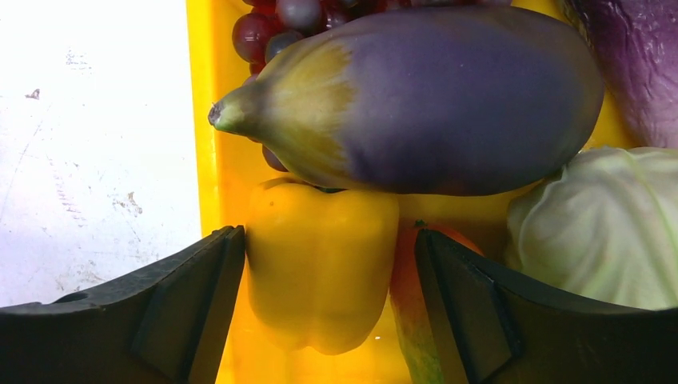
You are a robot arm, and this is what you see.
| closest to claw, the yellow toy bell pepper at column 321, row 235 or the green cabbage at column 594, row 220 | The yellow toy bell pepper |
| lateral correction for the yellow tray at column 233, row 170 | 0.042 m to the left |
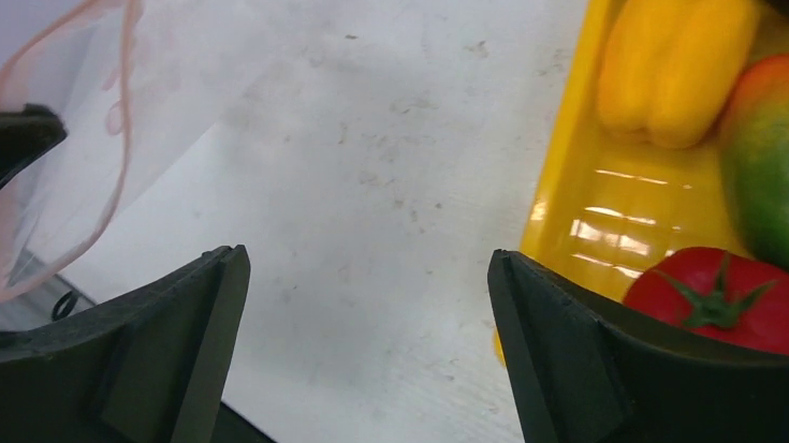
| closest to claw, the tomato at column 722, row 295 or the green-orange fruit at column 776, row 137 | The tomato |
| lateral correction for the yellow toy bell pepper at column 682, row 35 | 0.158 m to the right |
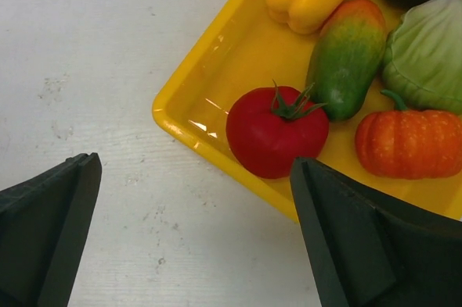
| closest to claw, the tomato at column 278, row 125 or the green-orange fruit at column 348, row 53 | The tomato |
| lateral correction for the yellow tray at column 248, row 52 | 0.051 m to the right |
